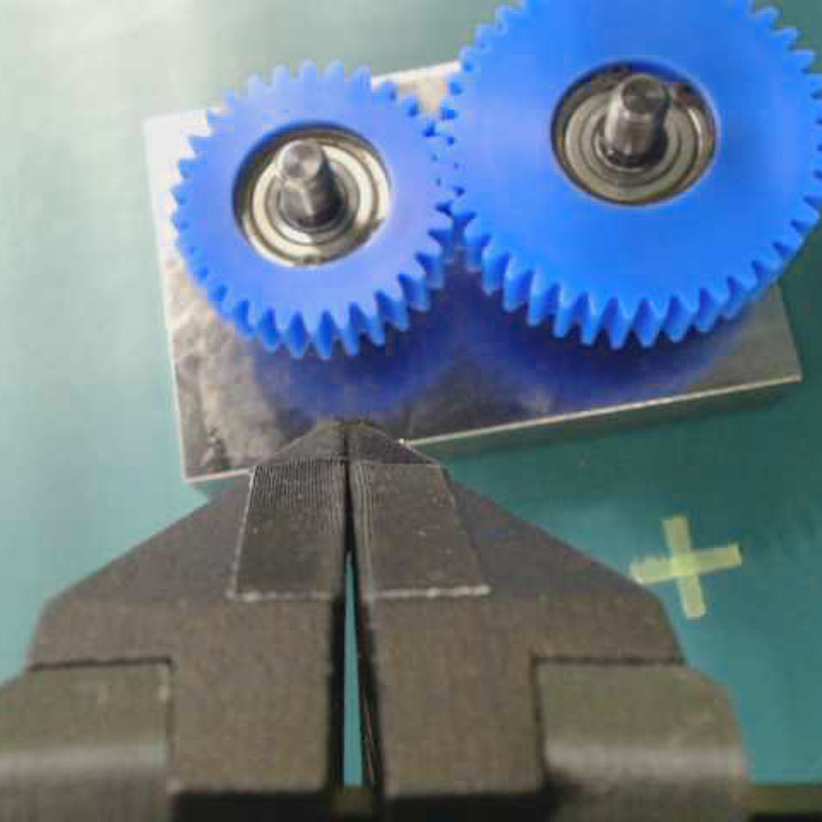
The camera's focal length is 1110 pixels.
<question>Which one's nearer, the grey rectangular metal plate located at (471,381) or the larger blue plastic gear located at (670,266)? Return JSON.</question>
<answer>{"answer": "larger blue plastic gear"}</answer>
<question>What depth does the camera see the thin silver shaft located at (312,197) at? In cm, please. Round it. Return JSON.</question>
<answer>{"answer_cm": 23}</answer>
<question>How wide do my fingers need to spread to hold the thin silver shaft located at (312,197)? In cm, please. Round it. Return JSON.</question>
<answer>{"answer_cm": 1}</answer>
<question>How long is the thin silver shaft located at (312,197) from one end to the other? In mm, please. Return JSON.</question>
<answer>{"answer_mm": 19}</answer>
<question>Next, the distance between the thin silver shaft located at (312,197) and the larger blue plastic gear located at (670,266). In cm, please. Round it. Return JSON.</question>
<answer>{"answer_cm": 7}</answer>
